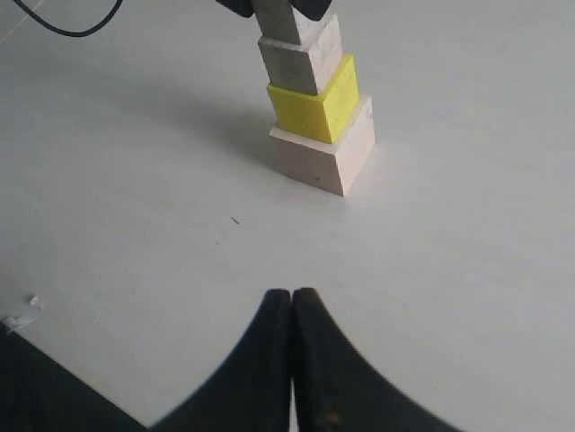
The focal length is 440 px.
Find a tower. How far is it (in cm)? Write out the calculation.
Pixel: (323, 153)
Edge pixels: (271, 101), (358, 89)
Span in the image = sqrt((358 - 271)^2 + (101 - 89)^2) = 88 px
Actual span: about 8.7 cm
Depth = focal length * actual span / span in the image = 440 * 8.7 / 88 = 43.5 cm
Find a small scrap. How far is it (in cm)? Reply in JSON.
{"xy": [22, 315], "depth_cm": 50.7}
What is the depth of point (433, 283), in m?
0.421
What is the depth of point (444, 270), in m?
0.425
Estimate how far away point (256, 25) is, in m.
0.680
